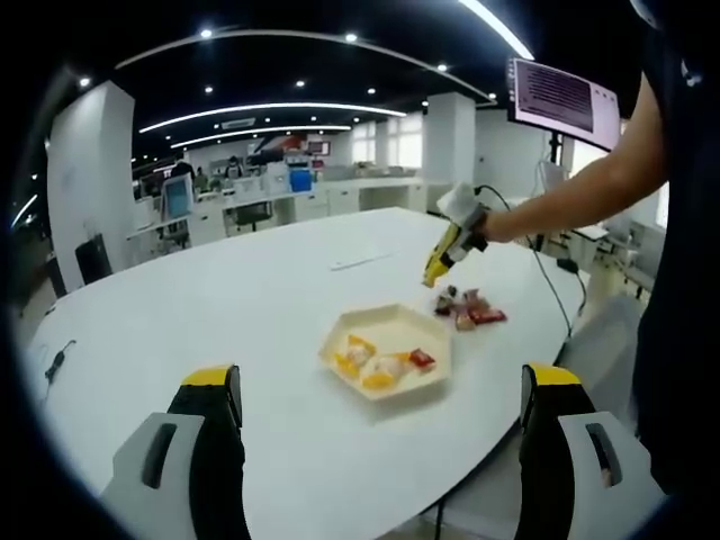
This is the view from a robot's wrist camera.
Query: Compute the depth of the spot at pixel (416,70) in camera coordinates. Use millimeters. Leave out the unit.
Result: 3107
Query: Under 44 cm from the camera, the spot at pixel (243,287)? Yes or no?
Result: no
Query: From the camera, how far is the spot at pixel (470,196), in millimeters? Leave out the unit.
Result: 398
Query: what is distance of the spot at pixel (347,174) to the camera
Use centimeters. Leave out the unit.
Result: 434.1
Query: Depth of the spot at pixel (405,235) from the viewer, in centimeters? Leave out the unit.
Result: 97.6
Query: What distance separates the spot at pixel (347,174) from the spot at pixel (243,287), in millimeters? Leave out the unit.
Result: 4195
